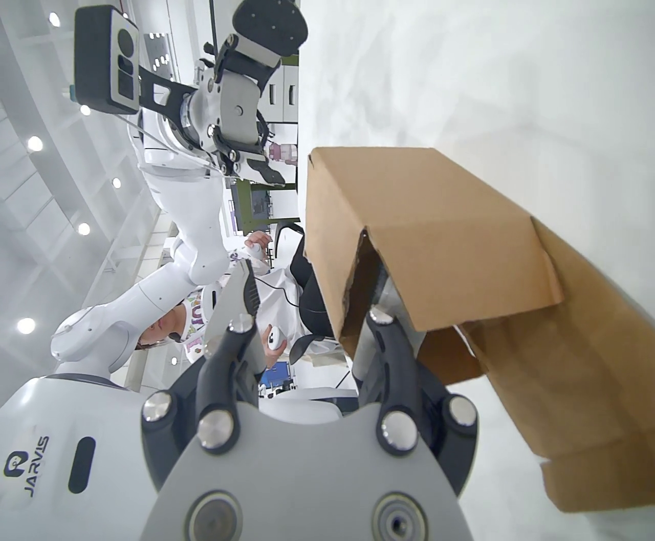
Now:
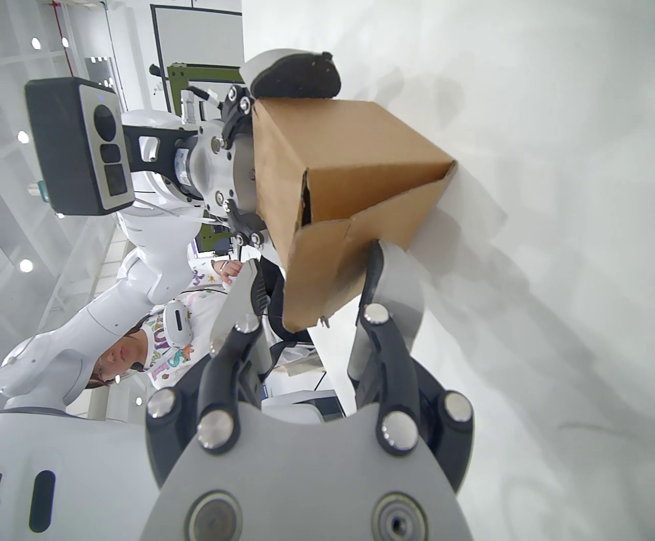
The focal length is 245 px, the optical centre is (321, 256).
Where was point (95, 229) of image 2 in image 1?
[147, 200]
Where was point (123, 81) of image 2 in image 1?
[178, 57]
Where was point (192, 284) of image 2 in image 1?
[231, 267]
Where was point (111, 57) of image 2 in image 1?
[168, 33]
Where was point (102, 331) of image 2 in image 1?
[149, 305]
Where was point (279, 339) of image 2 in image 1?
[308, 332]
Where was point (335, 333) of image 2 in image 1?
hidden
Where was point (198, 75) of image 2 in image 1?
hidden
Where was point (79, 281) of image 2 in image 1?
[130, 246]
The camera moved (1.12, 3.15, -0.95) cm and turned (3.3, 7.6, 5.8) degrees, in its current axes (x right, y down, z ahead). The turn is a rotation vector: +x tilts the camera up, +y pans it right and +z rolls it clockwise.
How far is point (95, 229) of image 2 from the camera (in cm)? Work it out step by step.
Match in image 1: (147, 200)
Lens distortion: too large to triangulate
Depth: about 525.3 cm
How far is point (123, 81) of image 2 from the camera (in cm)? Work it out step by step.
Match in image 1: (178, 57)
Lens distortion: too large to triangulate
Depth: about 471.7 cm
